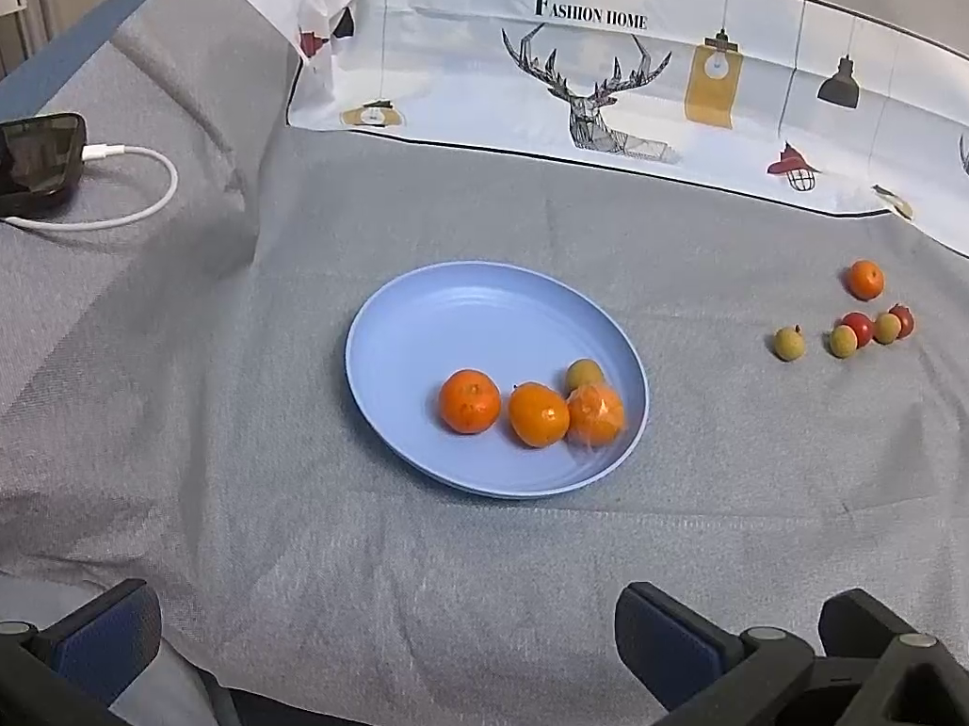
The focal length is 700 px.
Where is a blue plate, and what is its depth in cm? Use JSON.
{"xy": [508, 322], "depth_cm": 48.4}
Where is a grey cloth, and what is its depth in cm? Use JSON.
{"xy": [111, 407], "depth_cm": 31.3}
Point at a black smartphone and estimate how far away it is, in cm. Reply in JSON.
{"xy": [7, 169], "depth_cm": 30.1}
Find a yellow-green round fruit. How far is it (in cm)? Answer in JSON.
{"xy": [786, 344], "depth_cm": 48.8}
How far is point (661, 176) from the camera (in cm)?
64.3
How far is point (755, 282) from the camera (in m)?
0.552
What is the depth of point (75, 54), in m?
0.388
